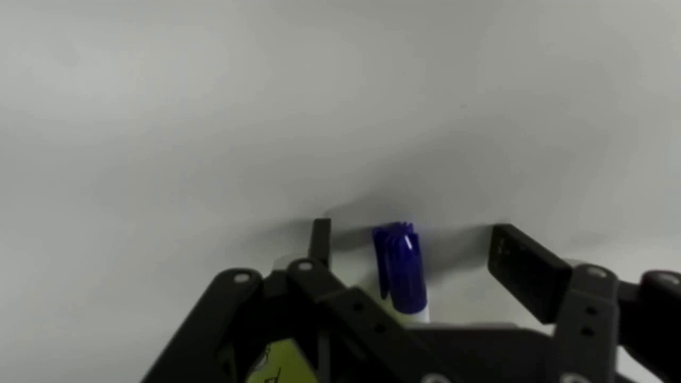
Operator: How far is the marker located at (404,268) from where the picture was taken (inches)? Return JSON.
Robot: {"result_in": 6.4}
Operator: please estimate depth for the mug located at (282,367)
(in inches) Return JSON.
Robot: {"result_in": 6.7}
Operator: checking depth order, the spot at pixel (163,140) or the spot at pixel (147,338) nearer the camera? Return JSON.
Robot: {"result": "spot at pixel (163,140)"}
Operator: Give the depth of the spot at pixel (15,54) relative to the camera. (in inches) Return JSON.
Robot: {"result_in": 5.7}
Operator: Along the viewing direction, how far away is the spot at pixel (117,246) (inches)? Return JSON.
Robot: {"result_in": 7.3}
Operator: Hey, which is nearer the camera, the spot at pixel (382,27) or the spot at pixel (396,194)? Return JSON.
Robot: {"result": "spot at pixel (382,27)"}
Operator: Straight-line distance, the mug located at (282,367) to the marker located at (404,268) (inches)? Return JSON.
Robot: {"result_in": 2.7}
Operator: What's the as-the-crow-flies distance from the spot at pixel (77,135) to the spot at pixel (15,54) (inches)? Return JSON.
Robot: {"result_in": 1.3}
